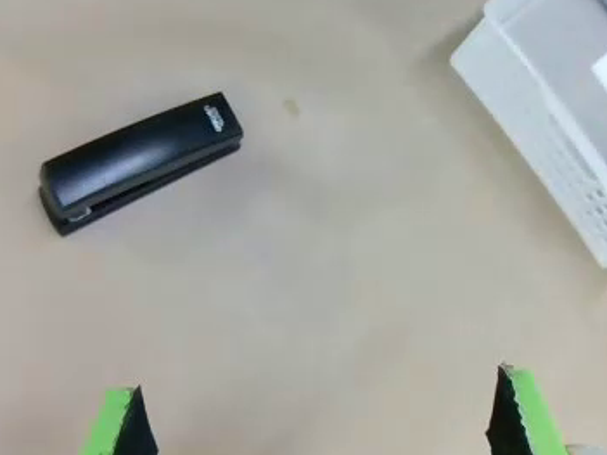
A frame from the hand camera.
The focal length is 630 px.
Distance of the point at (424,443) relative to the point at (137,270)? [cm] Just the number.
20.8
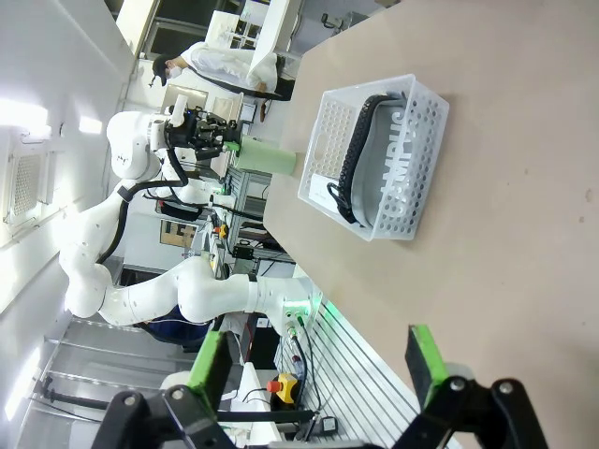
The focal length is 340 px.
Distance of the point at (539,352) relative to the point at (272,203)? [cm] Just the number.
89.8
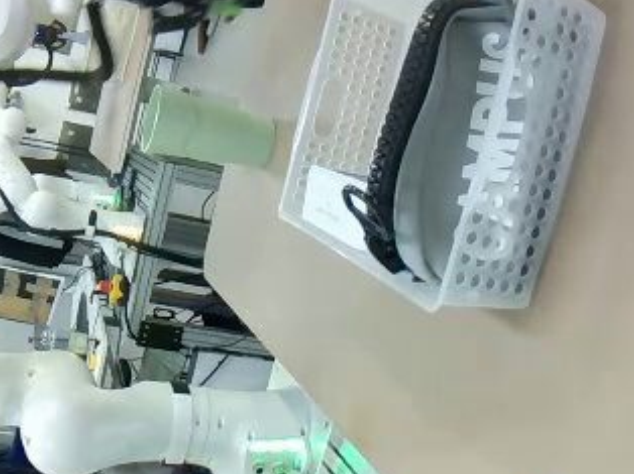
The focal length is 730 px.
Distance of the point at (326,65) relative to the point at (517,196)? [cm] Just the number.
28.0
